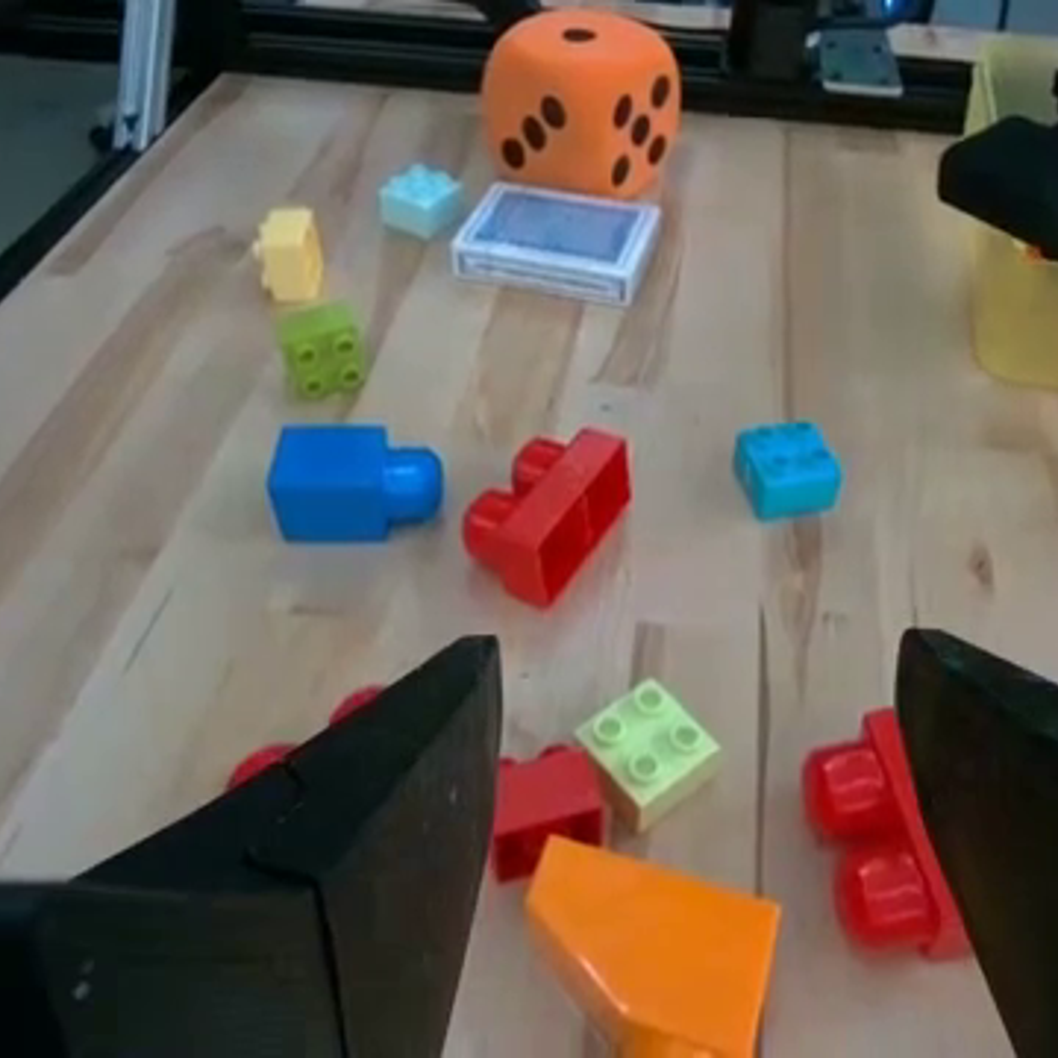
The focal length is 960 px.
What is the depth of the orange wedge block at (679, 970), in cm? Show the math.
Actual size ≈ 5.9 cm
Endpoints: (535, 934), (768, 992)
Apparent size = √((768 - 535)² + (992 - 934)²) = 240 px
Distance = focal length × actual size / apparent size = 960 × 5.9 / 240 = 23.6 cm
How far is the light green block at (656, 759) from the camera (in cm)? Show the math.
Actual size ≈ 3.4 cm
Endpoints: (614, 703), (683, 795)
Apparent size = √((683 - 614)² + (795 - 703)²) = 115 px
Distance = focal length × actual size / apparent size = 960 × 3.4 / 115 = 28.4 cm
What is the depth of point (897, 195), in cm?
55.6
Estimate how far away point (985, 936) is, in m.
0.086
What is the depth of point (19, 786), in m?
0.287
